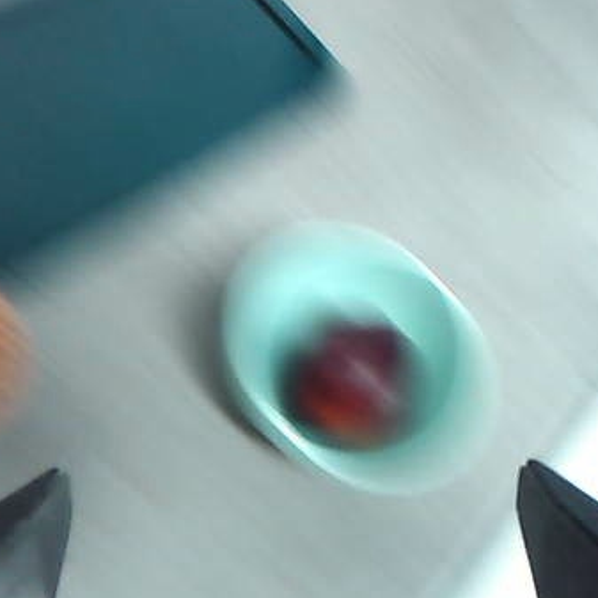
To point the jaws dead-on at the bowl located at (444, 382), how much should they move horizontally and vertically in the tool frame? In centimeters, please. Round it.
right 7 cm, then down 11 cm
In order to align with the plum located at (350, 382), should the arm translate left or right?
right
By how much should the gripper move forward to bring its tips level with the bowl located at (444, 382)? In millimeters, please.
about 255 mm
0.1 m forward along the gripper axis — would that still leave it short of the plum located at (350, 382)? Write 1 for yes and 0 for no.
1
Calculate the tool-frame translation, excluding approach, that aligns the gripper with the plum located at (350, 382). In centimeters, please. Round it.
right 2 cm, then down 9 cm
